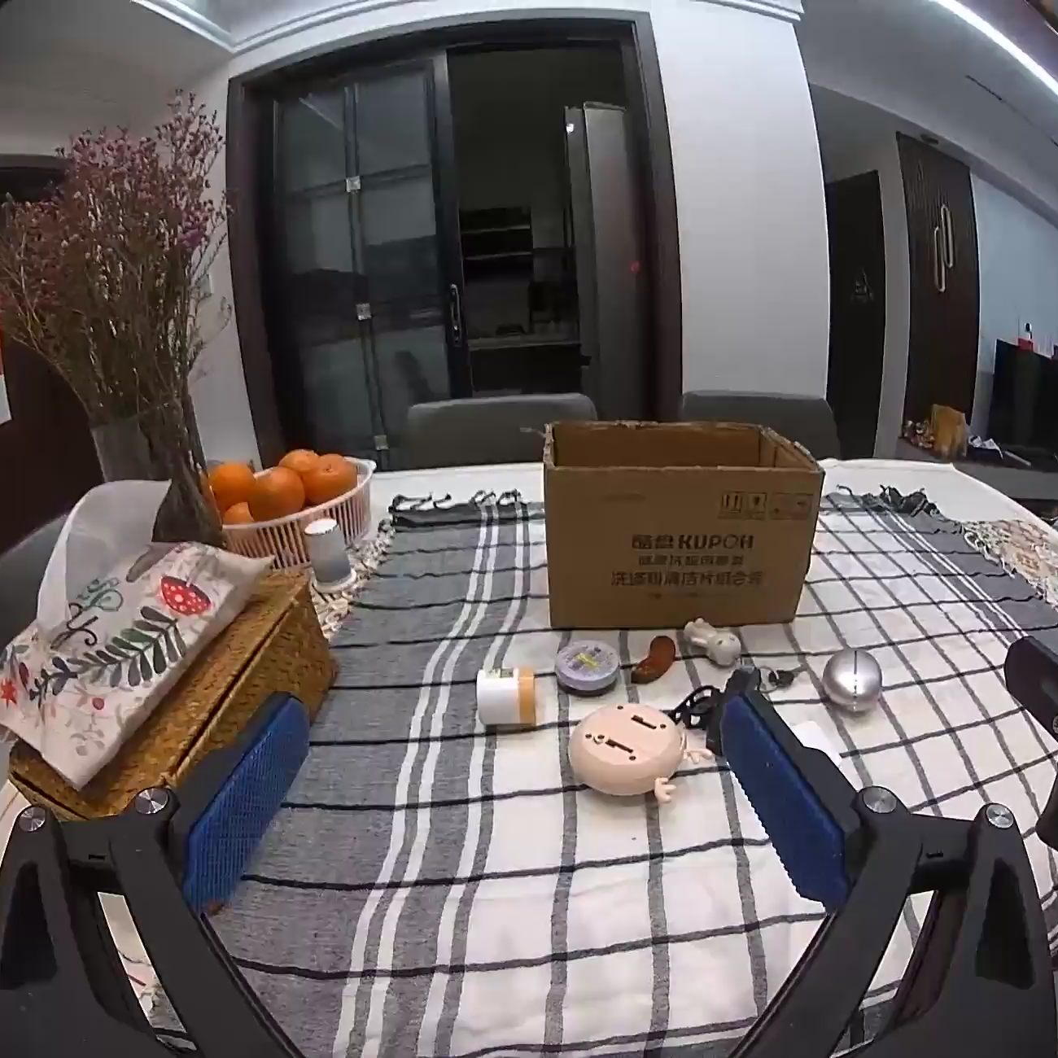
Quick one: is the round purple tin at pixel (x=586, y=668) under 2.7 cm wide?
No.
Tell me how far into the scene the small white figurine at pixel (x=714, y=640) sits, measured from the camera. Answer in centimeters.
It's roughly 37.6 cm from the lens.
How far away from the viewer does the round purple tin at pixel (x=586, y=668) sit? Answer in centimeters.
36.9 cm from the camera.
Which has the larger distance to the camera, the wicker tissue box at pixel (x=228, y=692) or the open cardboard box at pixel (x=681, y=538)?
The open cardboard box is further away.
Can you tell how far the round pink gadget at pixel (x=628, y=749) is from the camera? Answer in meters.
The depth is 0.277 m.
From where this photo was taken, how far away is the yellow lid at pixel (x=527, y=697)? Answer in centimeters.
It's about 32.8 cm away.
